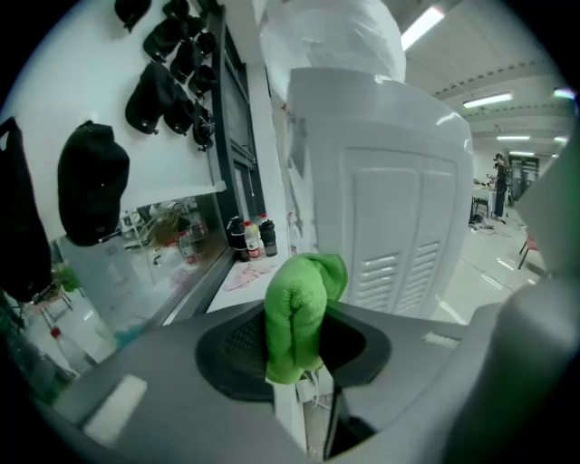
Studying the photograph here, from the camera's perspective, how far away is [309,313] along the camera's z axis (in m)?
0.06

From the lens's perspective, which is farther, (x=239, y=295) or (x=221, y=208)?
(x=221, y=208)

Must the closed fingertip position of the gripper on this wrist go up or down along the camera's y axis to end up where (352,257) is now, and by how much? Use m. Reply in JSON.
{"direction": "up", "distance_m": 0.029}

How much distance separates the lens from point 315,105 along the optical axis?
0.251 feet

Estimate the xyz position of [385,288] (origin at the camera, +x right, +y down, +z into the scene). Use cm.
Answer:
(11.7, 7.0, 14.0)

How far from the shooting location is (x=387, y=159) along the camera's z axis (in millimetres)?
91

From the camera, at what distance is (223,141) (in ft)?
2.09

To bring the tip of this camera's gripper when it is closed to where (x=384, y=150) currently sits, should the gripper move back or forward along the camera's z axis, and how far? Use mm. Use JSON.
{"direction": "back", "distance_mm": 21}

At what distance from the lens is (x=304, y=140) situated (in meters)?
0.09

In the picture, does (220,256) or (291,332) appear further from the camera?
(220,256)

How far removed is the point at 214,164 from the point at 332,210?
80.7cm

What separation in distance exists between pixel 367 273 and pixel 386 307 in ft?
0.28

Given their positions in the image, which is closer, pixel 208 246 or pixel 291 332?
pixel 291 332

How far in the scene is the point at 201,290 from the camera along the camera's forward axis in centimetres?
44.1

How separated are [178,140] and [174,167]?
125 millimetres

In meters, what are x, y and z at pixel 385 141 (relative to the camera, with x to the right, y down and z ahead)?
(0.078, -0.073, 0.086)

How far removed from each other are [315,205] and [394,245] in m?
0.10

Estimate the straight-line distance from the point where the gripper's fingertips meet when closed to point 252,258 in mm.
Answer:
660

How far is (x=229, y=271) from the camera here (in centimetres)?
62.9

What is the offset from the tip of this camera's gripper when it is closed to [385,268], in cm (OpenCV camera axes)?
(9.7, -1.3, 2.0)

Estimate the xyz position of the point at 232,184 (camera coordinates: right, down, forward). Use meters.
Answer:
(-0.325, -0.266, 0.715)

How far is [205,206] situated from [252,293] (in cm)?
55.2

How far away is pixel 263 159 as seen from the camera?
1475mm

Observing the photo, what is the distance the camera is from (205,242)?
0.71m

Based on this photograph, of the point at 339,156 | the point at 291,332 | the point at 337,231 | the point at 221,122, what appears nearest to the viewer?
the point at 291,332

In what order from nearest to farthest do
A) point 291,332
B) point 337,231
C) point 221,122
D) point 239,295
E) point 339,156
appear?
point 291,332 < point 339,156 < point 337,231 < point 239,295 < point 221,122

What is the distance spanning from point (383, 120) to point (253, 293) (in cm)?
55.6
